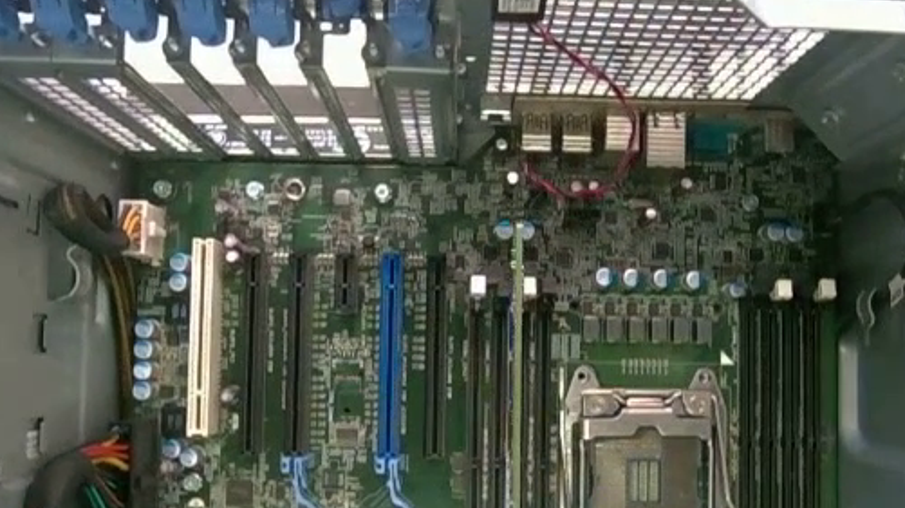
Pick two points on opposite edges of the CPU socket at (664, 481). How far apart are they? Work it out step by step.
Actual span ≈ 7.5 cm
Opposite edges: (566, 481), (728, 481)
Span in pixels = 728 − 566 = 162 px
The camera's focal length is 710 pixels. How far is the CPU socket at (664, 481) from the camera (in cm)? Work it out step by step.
Distance = focal length × actual span ÷ span in pixels = 710 × 7.5 ÷ 162 = 32.9 cm
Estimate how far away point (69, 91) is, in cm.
23.9
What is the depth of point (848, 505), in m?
0.32
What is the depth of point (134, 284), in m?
0.32
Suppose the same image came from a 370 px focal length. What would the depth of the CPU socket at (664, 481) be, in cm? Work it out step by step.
Distance = focal length × actual span ÷ span in pixels = 370 × 7.5 ÷ 162 = 17.1 cm
